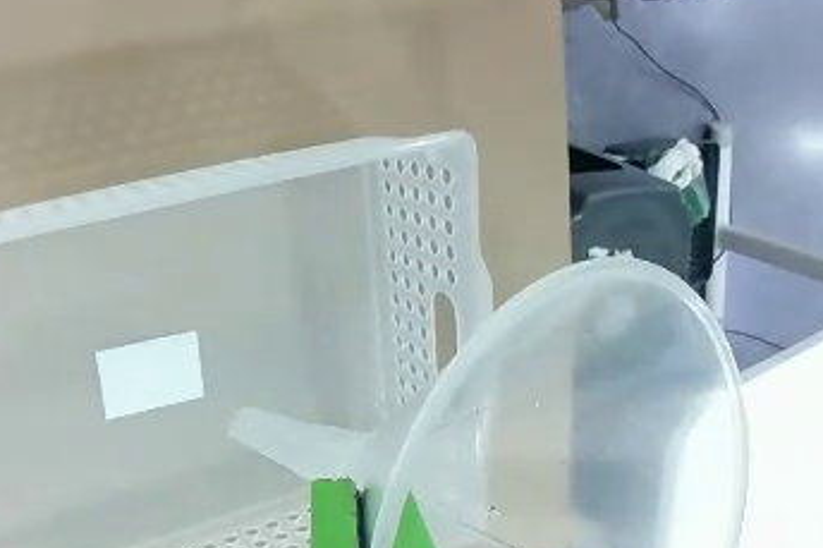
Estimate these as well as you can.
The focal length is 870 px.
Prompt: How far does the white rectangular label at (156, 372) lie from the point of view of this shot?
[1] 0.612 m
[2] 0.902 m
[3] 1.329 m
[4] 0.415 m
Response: [4] 0.415 m

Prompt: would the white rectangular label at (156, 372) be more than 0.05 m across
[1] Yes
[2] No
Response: [2] No

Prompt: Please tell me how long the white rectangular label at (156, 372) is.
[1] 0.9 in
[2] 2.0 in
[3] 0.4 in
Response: [2] 2.0 in

